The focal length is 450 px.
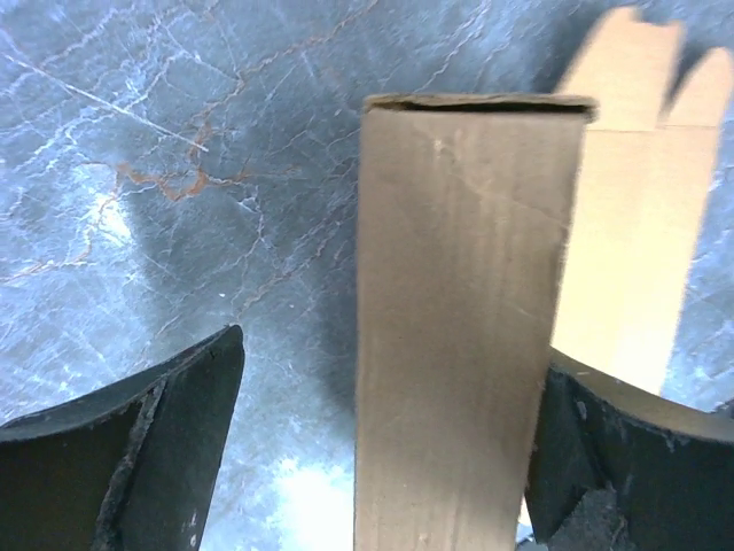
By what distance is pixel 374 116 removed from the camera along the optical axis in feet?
0.296

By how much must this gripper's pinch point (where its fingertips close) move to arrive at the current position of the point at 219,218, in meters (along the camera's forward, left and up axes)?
(0.025, 0.058, 0.042)

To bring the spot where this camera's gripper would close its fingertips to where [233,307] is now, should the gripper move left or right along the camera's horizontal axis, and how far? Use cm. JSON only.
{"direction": "left", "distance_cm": 5.6}

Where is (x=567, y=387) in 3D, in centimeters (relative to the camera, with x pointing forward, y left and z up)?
(9.5, -4.1, -2.3)

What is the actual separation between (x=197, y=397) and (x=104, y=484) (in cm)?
3.8

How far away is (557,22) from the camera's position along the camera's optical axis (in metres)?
0.196

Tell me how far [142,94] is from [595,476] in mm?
171

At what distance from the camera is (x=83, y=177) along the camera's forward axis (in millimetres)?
155

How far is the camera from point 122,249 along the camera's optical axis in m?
0.166

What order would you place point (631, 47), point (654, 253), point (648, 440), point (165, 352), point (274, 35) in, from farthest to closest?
point (654, 253), point (631, 47), point (165, 352), point (274, 35), point (648, 440)

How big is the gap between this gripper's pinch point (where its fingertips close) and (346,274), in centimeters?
5.5

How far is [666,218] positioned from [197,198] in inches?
9.76

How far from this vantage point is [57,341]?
0.553 feet

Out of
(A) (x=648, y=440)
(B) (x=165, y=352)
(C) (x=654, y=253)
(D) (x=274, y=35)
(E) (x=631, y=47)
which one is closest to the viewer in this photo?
(A) (x=648, y=440)

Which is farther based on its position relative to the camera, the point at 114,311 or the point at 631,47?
the point at 631,47

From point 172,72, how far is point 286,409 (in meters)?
0.147

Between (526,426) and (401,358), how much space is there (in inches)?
1.34

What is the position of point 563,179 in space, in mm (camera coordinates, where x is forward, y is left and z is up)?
(89, -38, 19)

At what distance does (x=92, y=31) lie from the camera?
143mm

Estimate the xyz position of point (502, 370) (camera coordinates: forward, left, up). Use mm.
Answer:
(102, -29, -21)

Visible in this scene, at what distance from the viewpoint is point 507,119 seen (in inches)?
3.46

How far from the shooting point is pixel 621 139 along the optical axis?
0.224 meters

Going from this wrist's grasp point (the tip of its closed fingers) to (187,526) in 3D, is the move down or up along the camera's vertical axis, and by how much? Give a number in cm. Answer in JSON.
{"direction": "down", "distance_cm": 3.9}

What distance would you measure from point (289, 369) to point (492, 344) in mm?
125

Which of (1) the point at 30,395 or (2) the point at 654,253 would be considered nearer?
(1) the point at 30,395

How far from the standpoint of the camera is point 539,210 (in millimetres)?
92

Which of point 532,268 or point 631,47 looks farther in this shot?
point 631,47
